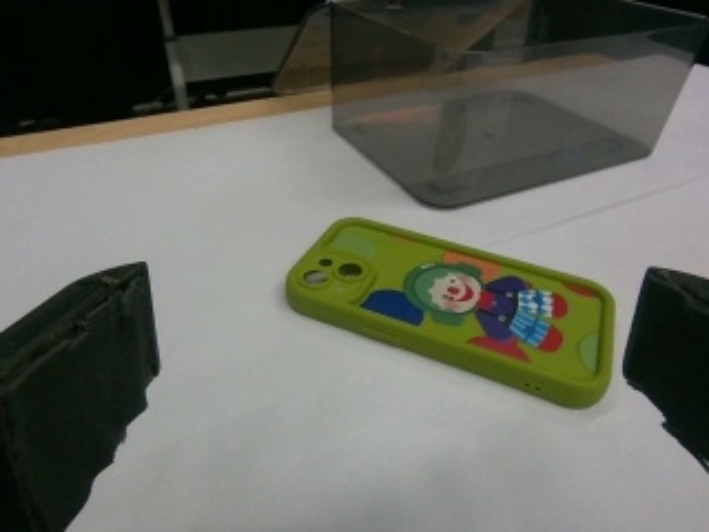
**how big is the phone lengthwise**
6 inches

